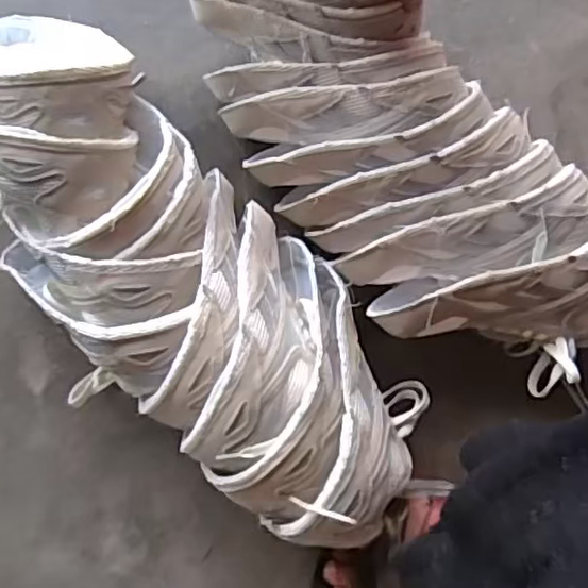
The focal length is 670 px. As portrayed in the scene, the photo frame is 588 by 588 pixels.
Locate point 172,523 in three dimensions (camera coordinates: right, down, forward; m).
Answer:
(-0.117, 0.212, 0.674)

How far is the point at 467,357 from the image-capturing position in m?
0.685

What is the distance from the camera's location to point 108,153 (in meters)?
0.565

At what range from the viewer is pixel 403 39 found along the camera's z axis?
596 millimetres

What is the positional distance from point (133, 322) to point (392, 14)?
0.353 metres

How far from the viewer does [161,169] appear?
22.19 inches

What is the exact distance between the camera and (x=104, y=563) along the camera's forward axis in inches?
26.41

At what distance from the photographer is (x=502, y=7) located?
0.763 meters

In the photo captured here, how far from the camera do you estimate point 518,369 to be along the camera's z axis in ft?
2.247

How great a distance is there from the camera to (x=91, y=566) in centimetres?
67.1

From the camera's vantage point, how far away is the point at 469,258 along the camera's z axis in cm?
61.3

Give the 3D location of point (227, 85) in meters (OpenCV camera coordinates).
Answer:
(-0.070, -0.219, 0.667)

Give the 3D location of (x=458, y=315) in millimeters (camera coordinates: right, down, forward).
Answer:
(143, 14, 607)

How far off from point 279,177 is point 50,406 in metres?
0.327

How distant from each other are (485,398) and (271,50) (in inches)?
15.62

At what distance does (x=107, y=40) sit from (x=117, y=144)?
0.549 feet
